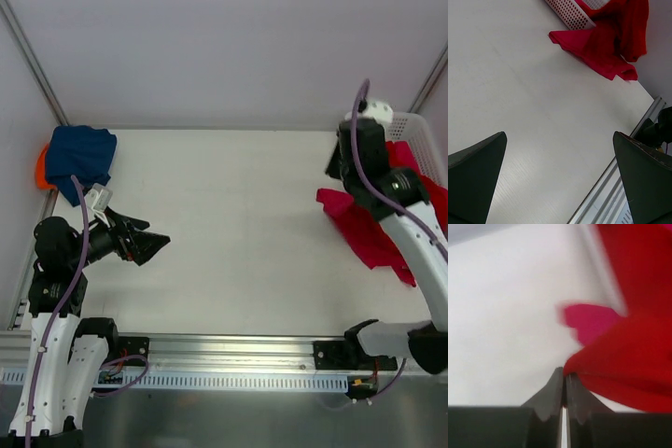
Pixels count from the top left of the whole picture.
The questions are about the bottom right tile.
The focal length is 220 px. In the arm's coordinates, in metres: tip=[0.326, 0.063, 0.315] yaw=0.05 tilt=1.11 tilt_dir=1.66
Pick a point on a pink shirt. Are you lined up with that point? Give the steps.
Pink shirt: pixel (590, 321)
Going straight down, the gripper lands at: (576, 388)
Error right in the image ≈ 0.032 m
Error up in the image ≈ 0.142 m
Image right, in the arm's axes = (cos(yaw), sin(yaw)) = (cos(0.05), sin(0.05)) = (0.999, 0.050)
Image up, in the arm's axes = (-sin(yaw), cos(yaw)) = (-0.050, 0.999)
Move = error right × image right + error up × image up = 0.032 × (0.999, 0.050) + 0.142 × (-0.050, 0.999) = (0.025, 0.143) m
Goal = tip + move = (0.326, 0.063) + (0.025, 0.143) = (0.351, 0.206) m
Distance to move = √(0.025² + 0.143²) = 0.145 m
Lined up (within 0.02 m)? 0.145 ≥ 0.02, so no
